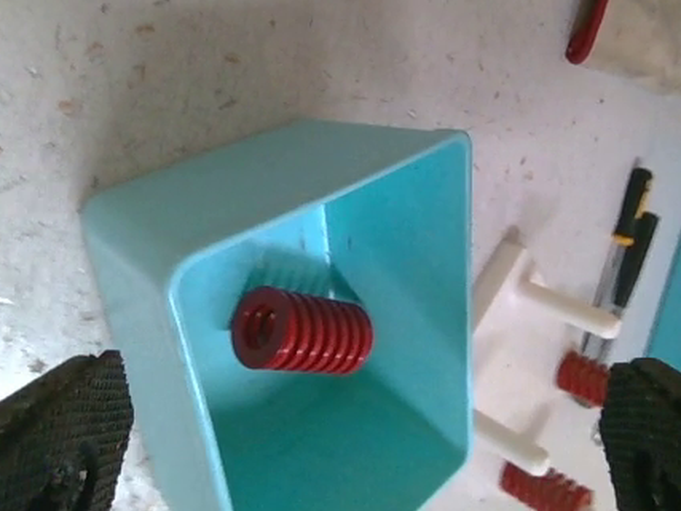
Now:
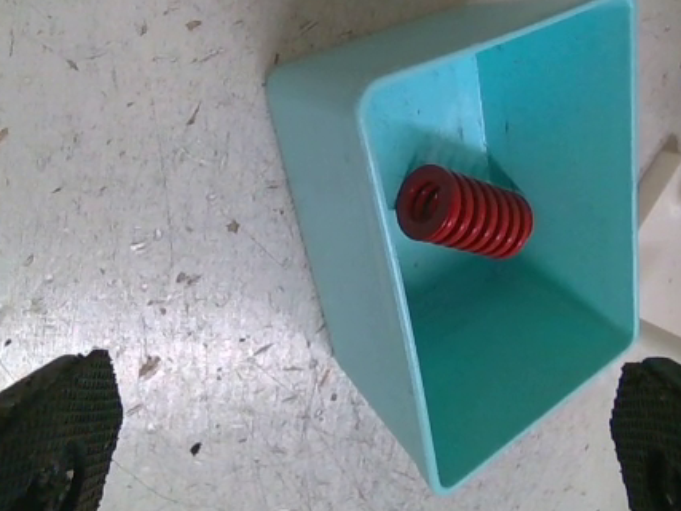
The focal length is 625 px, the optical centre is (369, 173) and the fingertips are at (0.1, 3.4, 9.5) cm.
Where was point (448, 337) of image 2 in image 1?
[282, 457]
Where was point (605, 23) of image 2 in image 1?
[443, 163]
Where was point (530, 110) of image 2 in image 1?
[371, 234]
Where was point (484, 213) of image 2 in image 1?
[321, 334]
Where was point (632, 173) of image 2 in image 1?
[467, 291]
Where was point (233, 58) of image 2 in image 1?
[41, 184]
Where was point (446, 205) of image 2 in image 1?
[281, 333]
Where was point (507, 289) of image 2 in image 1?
[346, 400]
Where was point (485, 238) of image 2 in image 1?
[324, 359]
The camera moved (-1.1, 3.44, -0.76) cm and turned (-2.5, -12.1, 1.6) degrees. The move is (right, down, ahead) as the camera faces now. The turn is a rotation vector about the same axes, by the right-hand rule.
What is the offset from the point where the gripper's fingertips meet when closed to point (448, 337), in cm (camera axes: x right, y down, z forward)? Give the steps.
Match in image 1: (282, 457)
Lens distortion: small
With the camera's turn undone = (282, 457) rotated by (2.5, 12.1, -1.6) degrees = (422, 424)
Shift in y = 424 - 337 = 87 px
Pixels from centre = 424 - 173 = 251 px
Depth = (focal length · move down - pixels from centre · move ahead) / shift = (625 · 3.44 - 251 · (-0.76)) / 87 = (2150 - (-190.76)) / 87 = 2340.76 / 87 = 26.9 cm
Right of the camera = (x - centre x) · depth / focal length = (448 - 369) · 26.9 / 625 = 3.4 cm
Down from the camera = (y - centre y) · depth / focal length = (337 - 173) · 26.9 / 625 = 7.1 cm
Offset = (right, down, depth) - fingertips = (3.4, 7.1, 26.9) - (0.1, 3.4, 9.5) = (3.3, 3.7, 17.4) cm
Would closing now pinch that exact spot? no
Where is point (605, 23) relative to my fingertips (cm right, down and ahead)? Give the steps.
Match in image 1: (443, 163)
Lens distortion: small
With the camera's turn undone = (443, 163) rotated by (2.5, 12.1, -1.6) degrees = (582, 130)
Shift in y = 130 - 23 = 107 px
Pixels from centre = 130 - 173 = -43 px
Depth = (focal length · move down - pixels from centre · move ahead) / shift = (625 · 3.44 - (-43) · (-0.76)) / 107 = (2150 - 32.68) / 107 = 2117.32 / 107 = 19.8 cm
Right of the camera = (x - centre x) · depth / focal length = (605 - 369) · 19.8 / 625 = 7.5 cm
Down from the camera = (y - centre y) · depth / focal length = (23 - 173) · 19.8 / 625 = -4.8 cm
Offset = (right, down, depth) - fingertips = (7.5, -4.8, 19.8) - (0.1, 3.4, 9.5) = (7.4, -8.2, 10.3) cm
Would closing now pinch that exact spot? no
